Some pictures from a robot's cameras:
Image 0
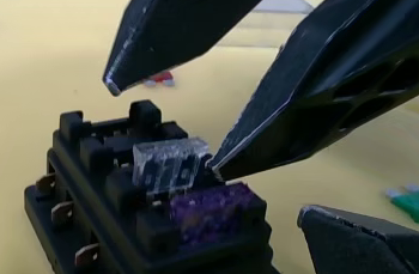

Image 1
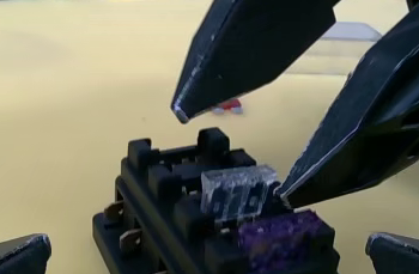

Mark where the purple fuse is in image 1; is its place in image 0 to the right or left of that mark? Left
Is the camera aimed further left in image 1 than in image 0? Yes
